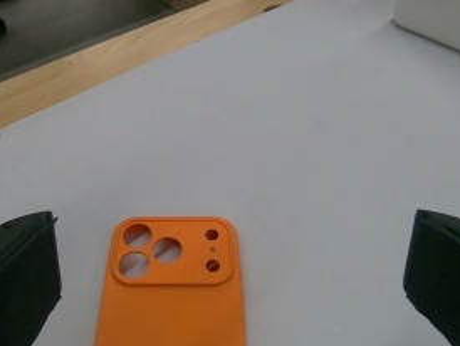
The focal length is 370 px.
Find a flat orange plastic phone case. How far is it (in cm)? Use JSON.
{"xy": [173, 319], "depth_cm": 18.7}
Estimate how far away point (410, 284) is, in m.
0.079
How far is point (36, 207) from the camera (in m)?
0.247
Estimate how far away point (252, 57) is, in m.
0.351
